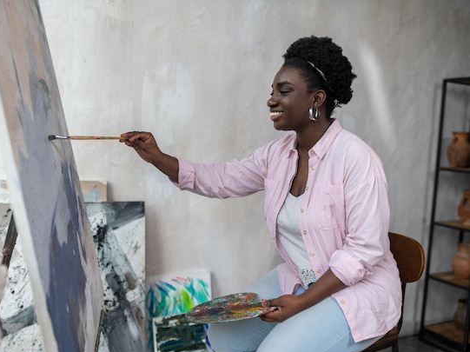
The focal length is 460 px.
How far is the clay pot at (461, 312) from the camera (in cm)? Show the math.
Endpoints: (462, 298), (458, 328)
Real size: about 18.7 cm
Size in the image = sqrt((462 - 458)^2 + (328 - 298)^2) = 30 px
Distance = focal length * real size / size in the image = 460 * 18.7 / 30 = 286.7 cm
